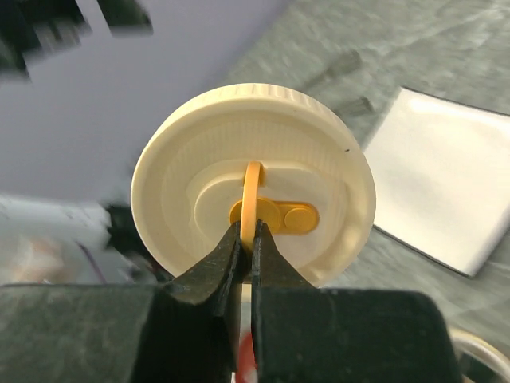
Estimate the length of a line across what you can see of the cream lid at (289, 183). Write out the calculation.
Real size ≈ 10.7 cm
Edges: (134, 173), (375, 190)
Apparent size = √((375 − 134)² + (190 − 173)²) = 242 px
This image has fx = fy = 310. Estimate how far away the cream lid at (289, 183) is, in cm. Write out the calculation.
Distance from the camera = focal length × real size ÷ apparent size = 310 × 10.7 ÷ 242 = 13.7 cm
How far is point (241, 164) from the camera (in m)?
0.140
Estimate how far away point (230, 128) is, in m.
0.132
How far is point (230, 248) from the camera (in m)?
0.106
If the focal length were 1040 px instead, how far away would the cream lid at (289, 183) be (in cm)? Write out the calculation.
Distance from the camera = focal length × real size ÷ apparent size = 1040 × 10.7 ÷ 242 = 46.0 cm
